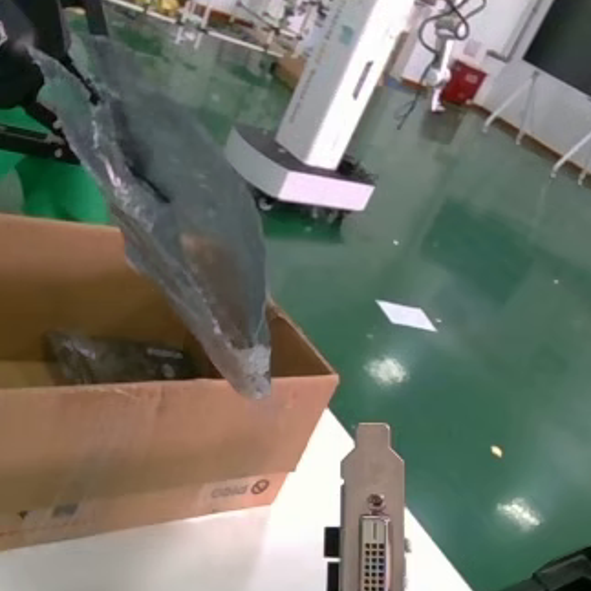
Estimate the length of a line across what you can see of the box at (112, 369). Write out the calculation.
True size ~ 28.6 cm
Edges: (88, 225), (139, 523)
Size in the image = sqrt((139 - 88)**2 + (523 - 225)**2) = 302 px
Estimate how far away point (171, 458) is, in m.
0.583
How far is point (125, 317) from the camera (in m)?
0.769
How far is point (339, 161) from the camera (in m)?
3.485
